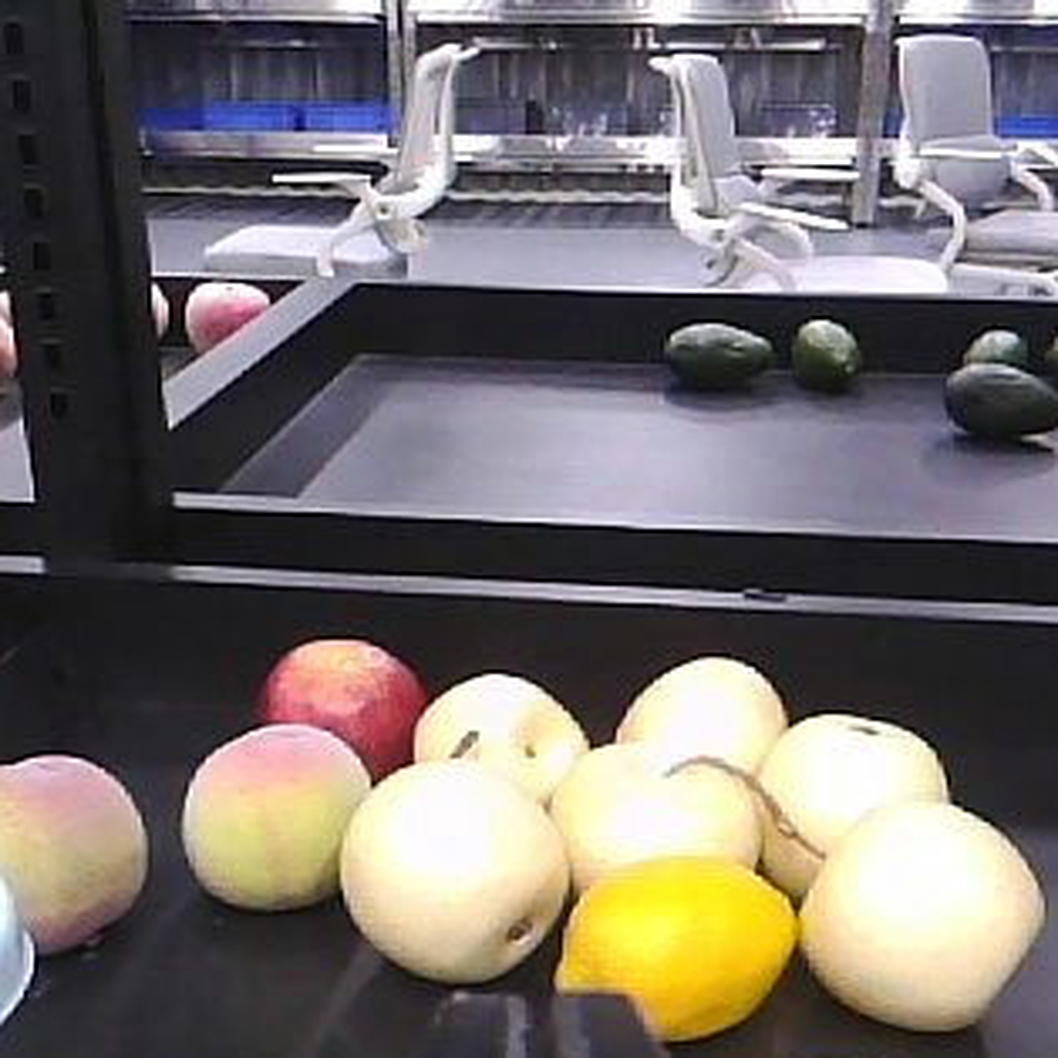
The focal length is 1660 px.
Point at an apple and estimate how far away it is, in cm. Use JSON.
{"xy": [271, 803], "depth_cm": 65.9}
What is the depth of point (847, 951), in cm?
58.5
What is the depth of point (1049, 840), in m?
0.74
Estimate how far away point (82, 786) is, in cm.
64.9
